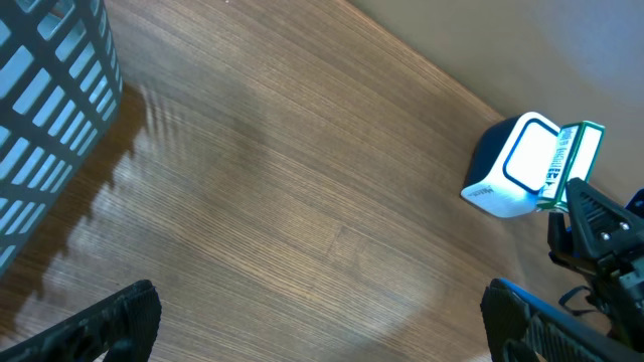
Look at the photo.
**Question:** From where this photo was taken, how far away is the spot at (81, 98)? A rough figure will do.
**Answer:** 9 in

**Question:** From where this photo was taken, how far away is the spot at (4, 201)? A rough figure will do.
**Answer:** 8 in

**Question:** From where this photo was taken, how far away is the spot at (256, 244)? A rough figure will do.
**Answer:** 14 in

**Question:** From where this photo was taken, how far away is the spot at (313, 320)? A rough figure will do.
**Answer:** 14 in

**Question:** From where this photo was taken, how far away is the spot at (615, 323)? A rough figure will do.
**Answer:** 14 in

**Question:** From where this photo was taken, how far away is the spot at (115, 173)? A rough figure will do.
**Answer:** 13 in

